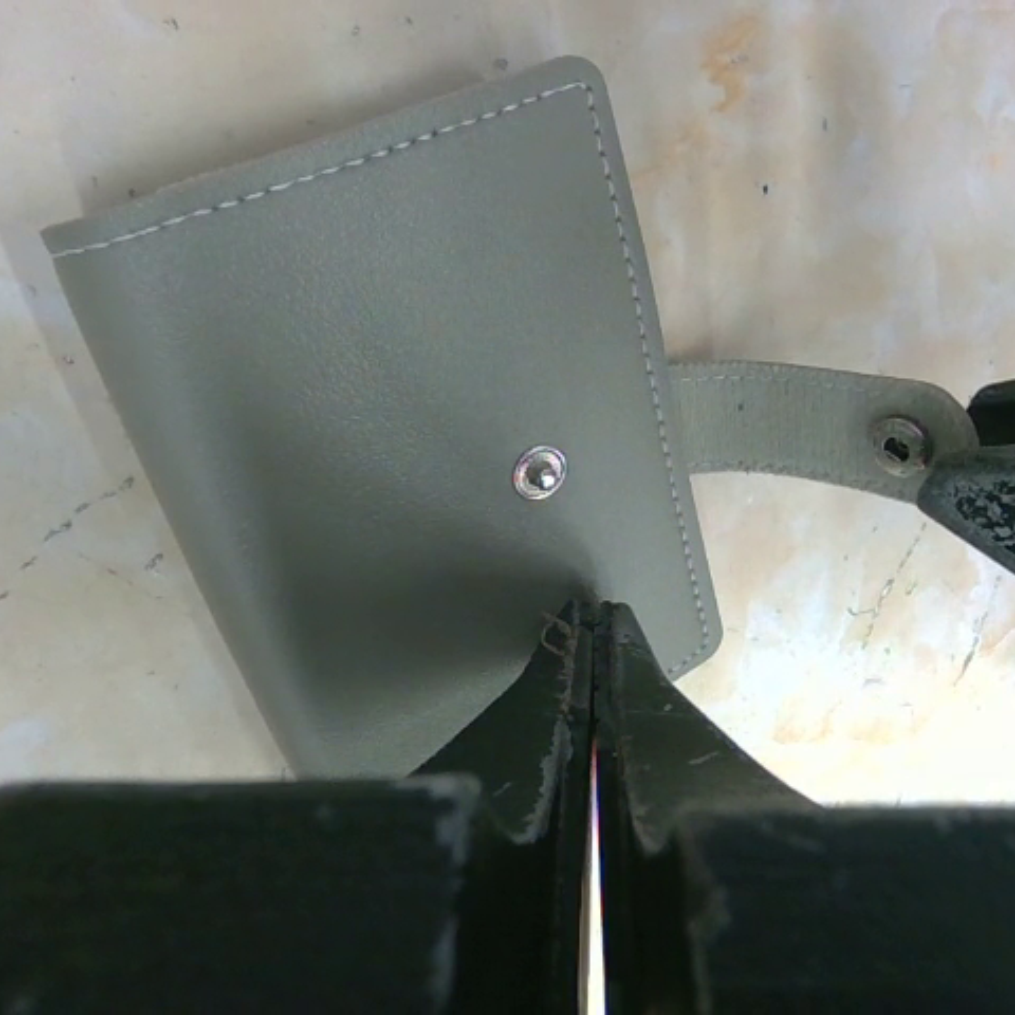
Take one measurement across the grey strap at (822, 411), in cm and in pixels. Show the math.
Actual size ≈ 1.8 cm
Opposite edges: (813, 479), (828, 370)
Size in pixels = √((828 − 813)² + (479 − 370)²) = 110 px
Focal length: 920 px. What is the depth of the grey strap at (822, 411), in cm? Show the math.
Depth = focal length × actual size / size in pixels = 920 × 1.8 / 110 = 15.1 cm
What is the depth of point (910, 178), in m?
0.177
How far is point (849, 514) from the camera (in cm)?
19.7
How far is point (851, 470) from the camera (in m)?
0.146
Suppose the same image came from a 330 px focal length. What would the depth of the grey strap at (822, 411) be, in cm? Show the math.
Depth = focal length × actual size / size in pixels = 330 × 1.8 / 110 = 5.4 cm
